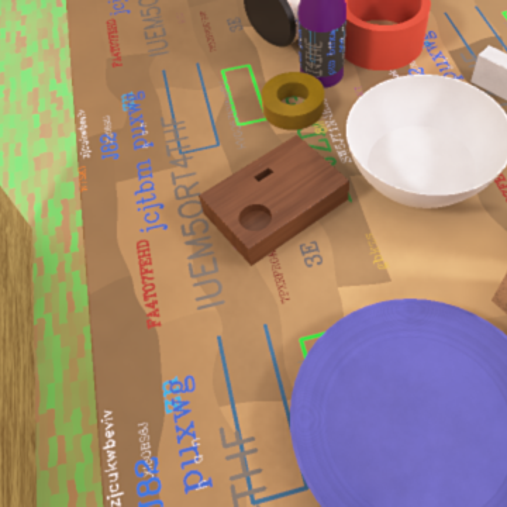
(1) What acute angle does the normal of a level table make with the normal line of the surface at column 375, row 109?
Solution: approx. 66 degrees
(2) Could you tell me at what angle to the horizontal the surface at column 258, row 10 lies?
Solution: approx. 90 degrees
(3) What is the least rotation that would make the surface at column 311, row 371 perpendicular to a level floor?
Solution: approx. 54 degrees
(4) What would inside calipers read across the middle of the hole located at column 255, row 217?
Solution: approx. 28 mm
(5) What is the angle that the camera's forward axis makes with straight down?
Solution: approx. 33 degrees
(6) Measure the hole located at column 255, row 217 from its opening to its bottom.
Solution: approx. 9 mm
